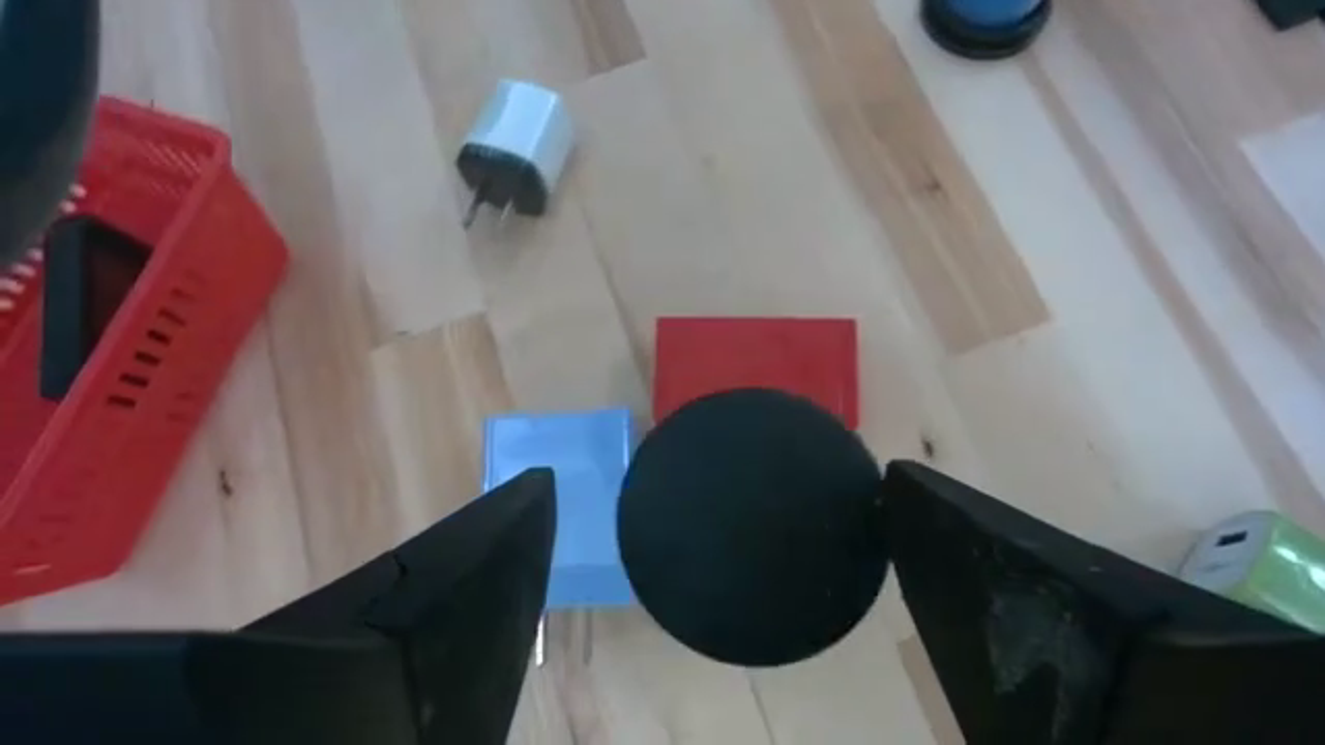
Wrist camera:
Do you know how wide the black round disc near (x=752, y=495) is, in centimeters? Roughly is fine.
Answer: 4 cm
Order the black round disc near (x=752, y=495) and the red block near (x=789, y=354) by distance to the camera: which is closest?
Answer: the black round disc
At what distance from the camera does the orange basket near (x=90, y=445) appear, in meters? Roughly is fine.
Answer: 0.19 m
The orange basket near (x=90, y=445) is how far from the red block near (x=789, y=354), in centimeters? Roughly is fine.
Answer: 20 cm
